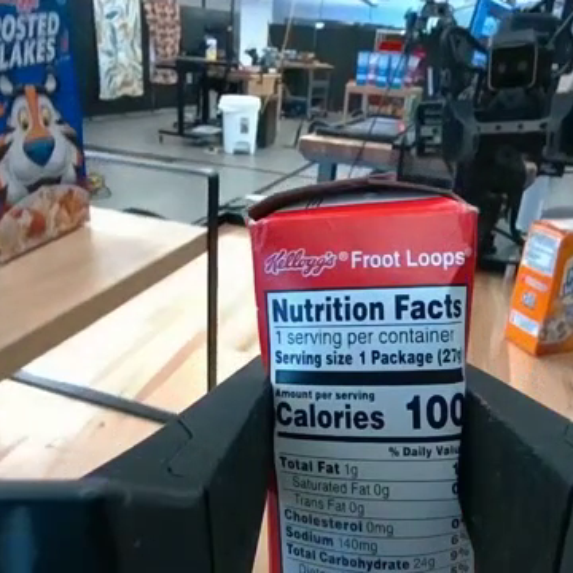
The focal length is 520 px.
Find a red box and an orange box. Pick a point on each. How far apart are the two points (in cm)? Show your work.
Red box: at (363, 257), depth ≈ 8.7 cm
Orange box: at (572, 245), depth ≈ 45.3 cm
Gap across the image ≈ 22.1 cm
Depth gap = 45.3 − 8.7 = 36.6 cm
Straight-line distance = √(gap across the image² + depth gap²) = √(22.1² + 36.6²) = 42.8 cm
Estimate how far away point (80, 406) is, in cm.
37.2
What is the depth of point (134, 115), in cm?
615.1
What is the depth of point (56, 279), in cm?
21.8
